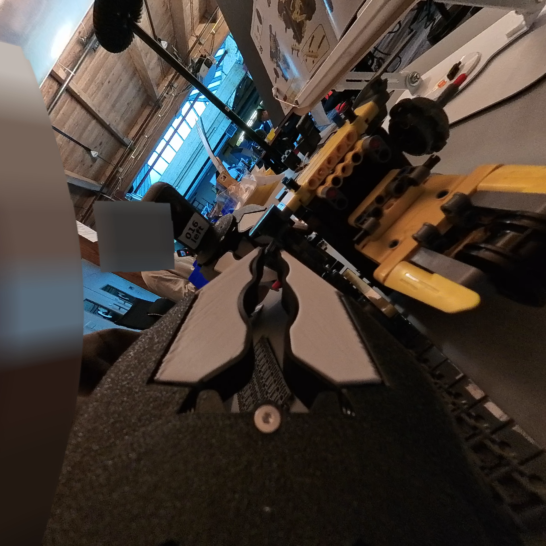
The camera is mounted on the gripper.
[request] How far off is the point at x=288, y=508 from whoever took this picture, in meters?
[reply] ~0.040m
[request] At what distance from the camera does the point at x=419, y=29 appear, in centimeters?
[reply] ~262.7cm
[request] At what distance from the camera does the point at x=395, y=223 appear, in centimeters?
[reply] ~12.6cm
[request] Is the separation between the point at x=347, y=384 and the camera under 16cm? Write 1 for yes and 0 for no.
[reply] 1
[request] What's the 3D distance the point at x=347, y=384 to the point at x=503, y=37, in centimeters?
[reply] ~41.0cm
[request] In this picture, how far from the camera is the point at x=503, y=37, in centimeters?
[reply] ~24.8cm
